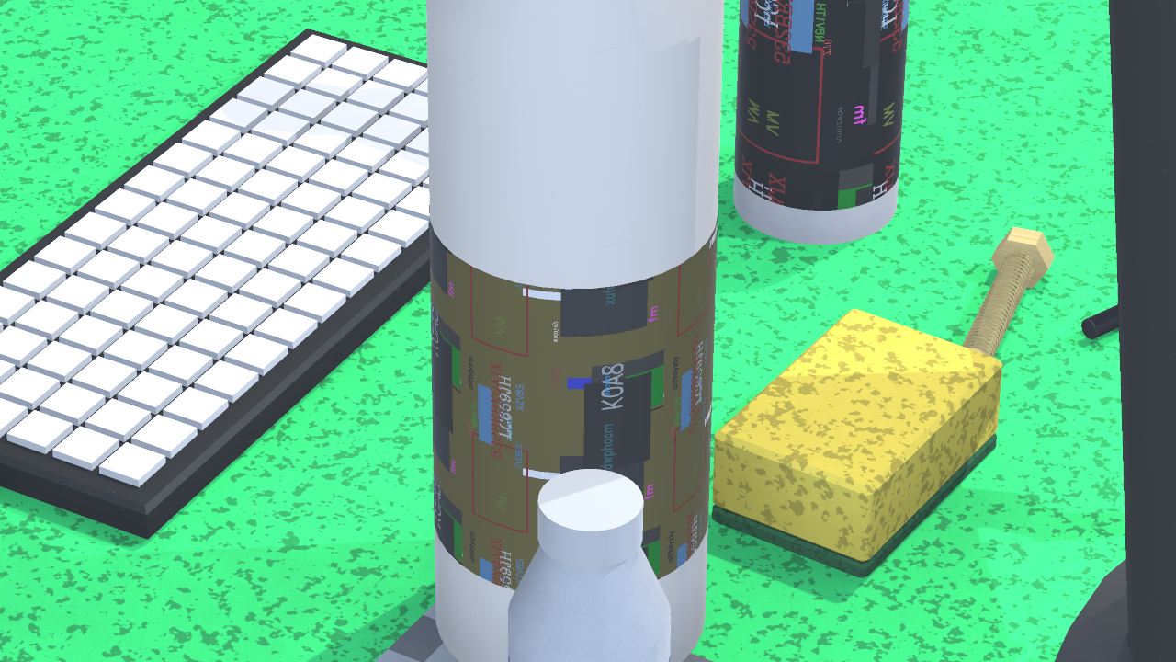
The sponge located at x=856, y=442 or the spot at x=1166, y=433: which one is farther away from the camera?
The sponge located at x=856, y=442

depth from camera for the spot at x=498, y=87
About 1.18m

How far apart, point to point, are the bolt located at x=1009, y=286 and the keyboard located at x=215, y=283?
About 0.29m

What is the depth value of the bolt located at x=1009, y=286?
About 1.47m

